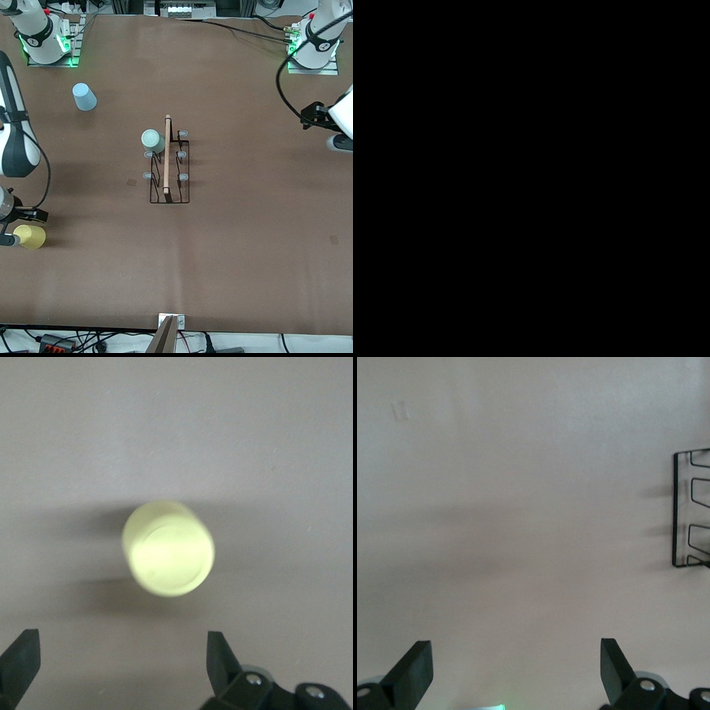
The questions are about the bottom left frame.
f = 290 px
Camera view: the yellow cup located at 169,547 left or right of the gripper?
right
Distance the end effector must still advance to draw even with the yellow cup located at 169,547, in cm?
2.9
